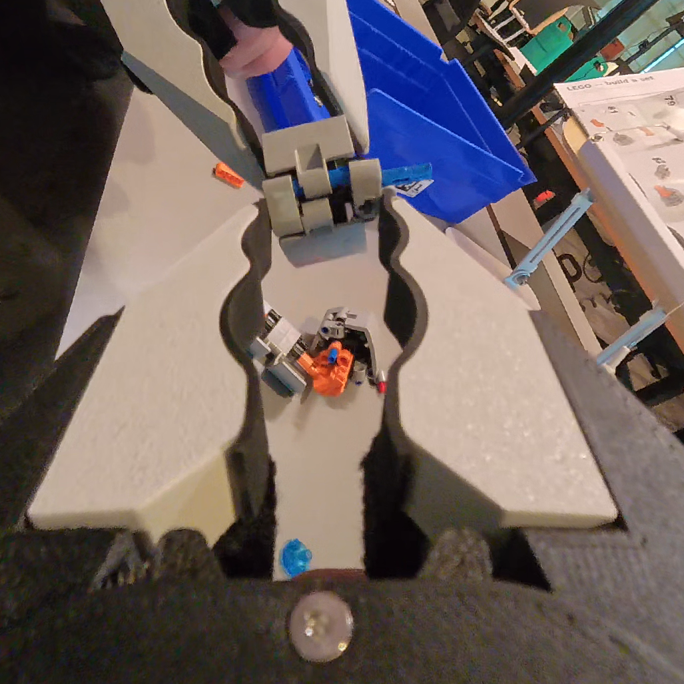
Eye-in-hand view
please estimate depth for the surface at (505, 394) The depth is 81 millimeters.
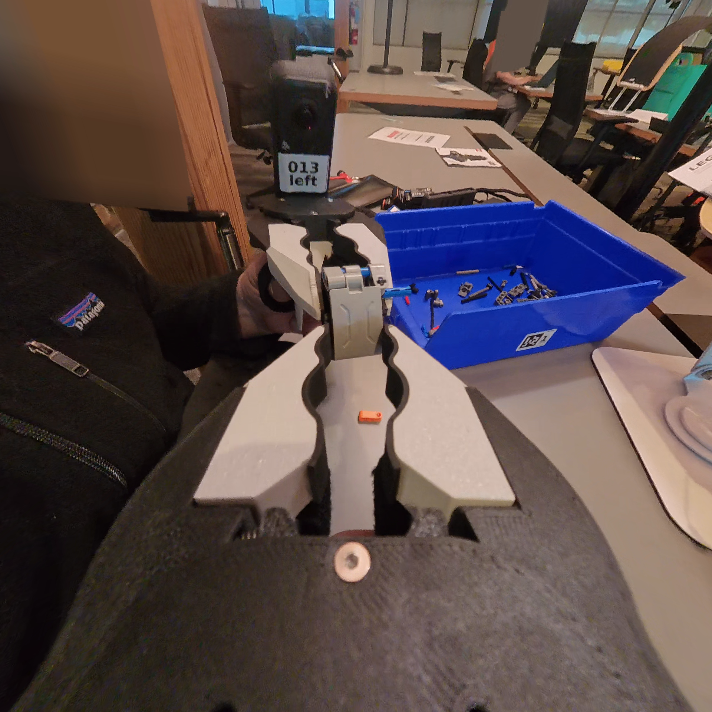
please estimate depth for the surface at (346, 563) The depth is 51 millimeters.
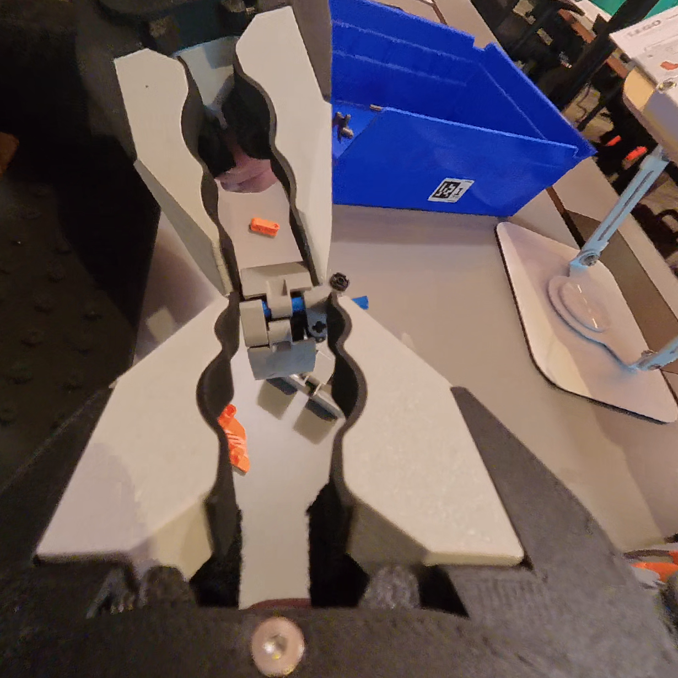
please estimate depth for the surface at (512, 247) The depth is 517 millimeters.
